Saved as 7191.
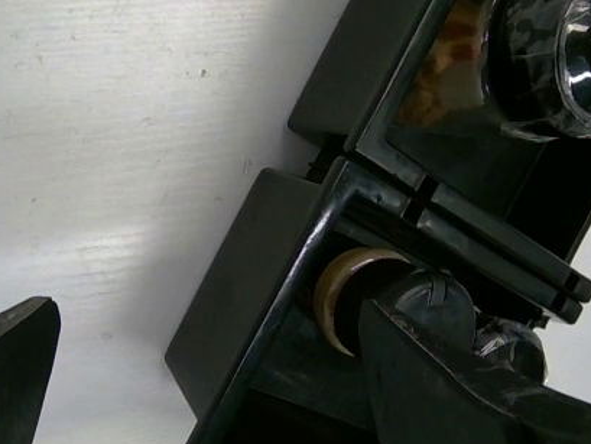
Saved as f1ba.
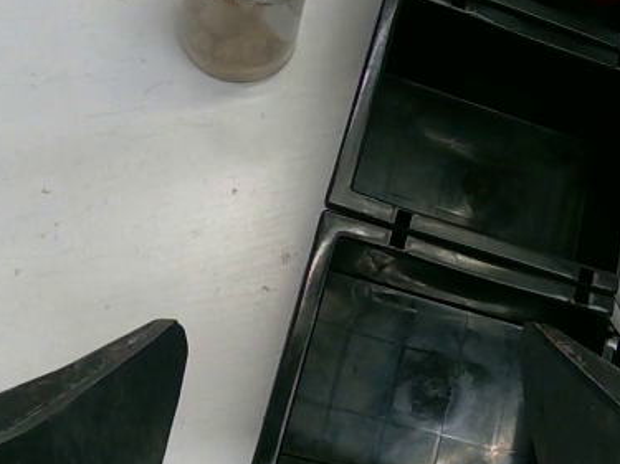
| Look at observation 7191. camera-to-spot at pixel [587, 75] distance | 17.9 centimeters |
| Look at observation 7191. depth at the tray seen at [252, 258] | 22.2 centimeters |
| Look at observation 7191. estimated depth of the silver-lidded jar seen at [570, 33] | 17.4 centimeters |
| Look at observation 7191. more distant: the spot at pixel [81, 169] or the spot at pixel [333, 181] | the spot at pixel [81, 169] |
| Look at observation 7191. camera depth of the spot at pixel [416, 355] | 10.7 centimeters |
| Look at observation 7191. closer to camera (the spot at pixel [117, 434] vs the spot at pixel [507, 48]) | the spot at pixel [507, 48] |
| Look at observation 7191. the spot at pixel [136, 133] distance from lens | 23.2 centimeters |
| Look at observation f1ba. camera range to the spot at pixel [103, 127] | 35.5 centimeters |
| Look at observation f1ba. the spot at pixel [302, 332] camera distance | 26.7 centimeters |
